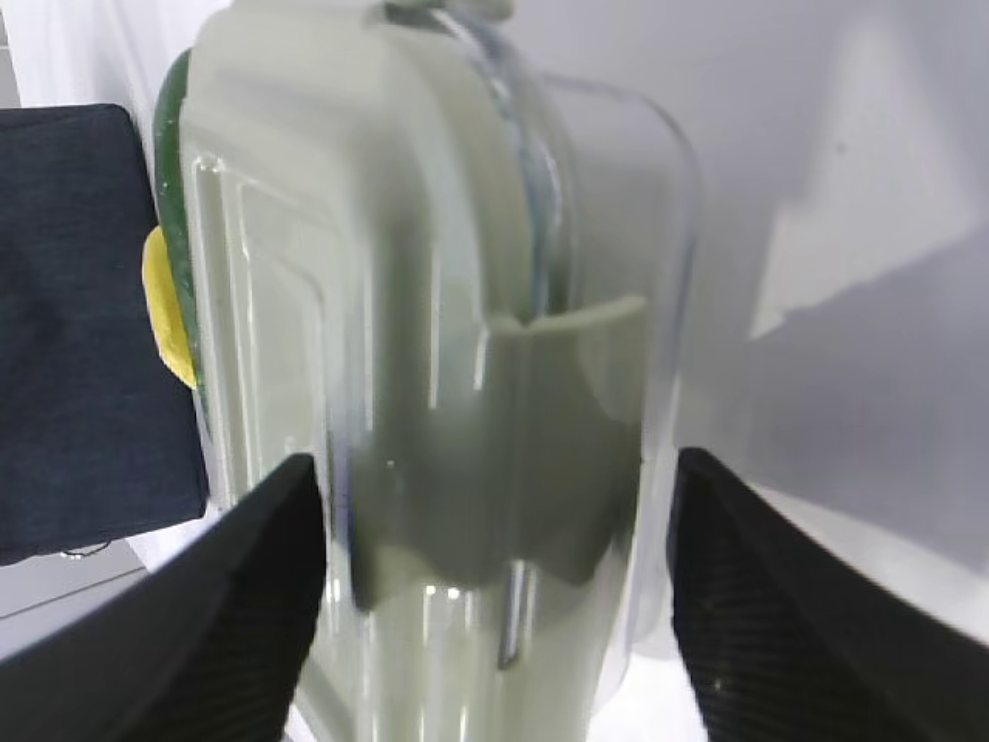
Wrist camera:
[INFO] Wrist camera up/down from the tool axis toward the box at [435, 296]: Up
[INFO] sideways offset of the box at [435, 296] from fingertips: Left 7 mm
